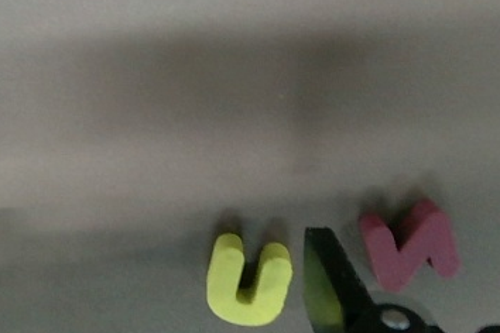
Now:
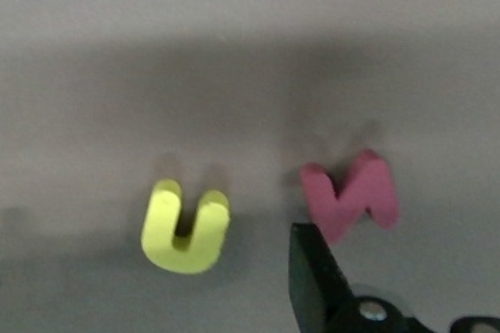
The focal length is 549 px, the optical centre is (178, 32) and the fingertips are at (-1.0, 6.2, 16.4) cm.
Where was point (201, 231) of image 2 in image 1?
[265, 284]
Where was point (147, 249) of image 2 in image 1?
[211, 301]
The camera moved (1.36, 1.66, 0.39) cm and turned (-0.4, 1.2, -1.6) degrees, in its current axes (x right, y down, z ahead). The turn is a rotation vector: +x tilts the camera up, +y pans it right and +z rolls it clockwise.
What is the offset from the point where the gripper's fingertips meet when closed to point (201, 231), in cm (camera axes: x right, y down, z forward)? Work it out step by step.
Same point in image 1: (265, 284)
Lens distortion: small
Without the rotation = (265, 284) rotated by (0.4, -1.2, 1.6) degrees = (246, 281)
Shift in y = 281 − 231 = 50 px
Pixels from centre = 281 − 32 = 249 px
Depth = (focal length × move down − pixels from centre × move ahead) / shift = (549 × 1.66 − 249 × 0.39) / 50 = (911.34 − 97.11) / 50 = 814.23 / 50 = 16.3 cm
Right of the camera = (x − centre x) × depth / focal length = (201 − 178) × 16.3 / 549 = 0.7 cm
Down from the camera = (y − centre y) × depth / focal length = (231 − 32) × 16.3 / 549 = 5.9 cm
From the fingertips = (right, down, depth) − fingertips = (0.7, 5.9, 16.3) − (-1.0, 6.2, 16.4) = (1.7, -0.3, -0.1) cm
Between the fingers? yes
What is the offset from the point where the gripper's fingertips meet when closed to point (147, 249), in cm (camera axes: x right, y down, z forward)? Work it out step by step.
Same point in image 1: (211, 301)
Lens distortion: small
Without the rotation = (211, 301) rotated by (0.4, -1.2, 1.6) degrees = (192, 297)
Shift in y = 297 − 249 = 48 px
Pixels from centre = 297 − 32 = 265 px
Depth = (focal length × move down − pixels from centre × move ahead) / shift = (549 × 1.66 − 265 × 0.39) / 48 = (911.34 − 103.35) / 48 = 807.99 / 48 = 16.8 cm
Right of the camera = (x − centre x) × depth / focal length = (147 − 178) × 16.8 / 549 = -0.9 cm
Down from the camera = (y − centre y) × depth / focal length = (249 − 32) × 16.8 / 549 = 6.6 cm
From the fingertips = (right, down, depth) − fingertips = (-0.9, 6.6, 16.8) − (-1.0, 6.2, 16.4) = (0.1, 0.4, 0.4) cm
Between the fingers? yes
